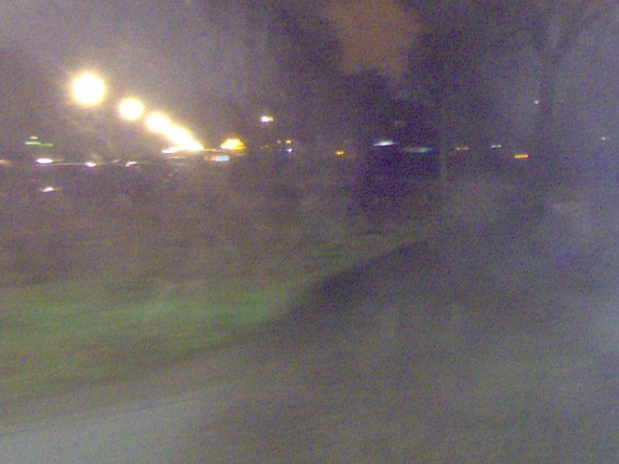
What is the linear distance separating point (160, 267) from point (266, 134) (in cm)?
1990

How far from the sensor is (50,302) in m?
8.28

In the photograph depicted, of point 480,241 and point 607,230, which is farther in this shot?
point 607,230

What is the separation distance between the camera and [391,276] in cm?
1053

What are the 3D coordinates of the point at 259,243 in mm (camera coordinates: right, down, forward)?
(-701, 149, 13453)

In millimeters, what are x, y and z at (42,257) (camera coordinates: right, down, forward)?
(-3179, 263, 11690)

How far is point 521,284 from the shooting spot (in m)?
9.75

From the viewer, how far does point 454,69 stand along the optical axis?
2492 cm

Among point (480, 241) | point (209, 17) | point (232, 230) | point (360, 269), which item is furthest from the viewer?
point (209, 17)

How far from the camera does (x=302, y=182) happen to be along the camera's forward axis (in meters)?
34.1

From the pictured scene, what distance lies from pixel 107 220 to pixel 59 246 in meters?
5.30

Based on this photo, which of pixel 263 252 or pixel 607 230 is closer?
pixel 263 252

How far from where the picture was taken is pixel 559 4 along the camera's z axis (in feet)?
91.7

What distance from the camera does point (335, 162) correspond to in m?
34.7

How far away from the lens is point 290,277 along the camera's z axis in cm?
1037

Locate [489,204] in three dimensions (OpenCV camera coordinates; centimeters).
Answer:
(446, -64, 2192)

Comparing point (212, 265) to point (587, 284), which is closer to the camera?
point (587, 284)

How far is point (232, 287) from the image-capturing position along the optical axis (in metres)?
9.42

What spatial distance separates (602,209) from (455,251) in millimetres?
10358

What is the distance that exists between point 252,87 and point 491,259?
17.0 meters

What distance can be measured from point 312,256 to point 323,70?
60.2 feet

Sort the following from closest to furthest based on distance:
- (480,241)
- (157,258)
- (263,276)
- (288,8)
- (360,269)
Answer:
(263,276), (360,269), (157,258), (480,241), (288,8)

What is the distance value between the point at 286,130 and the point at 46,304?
26.0m
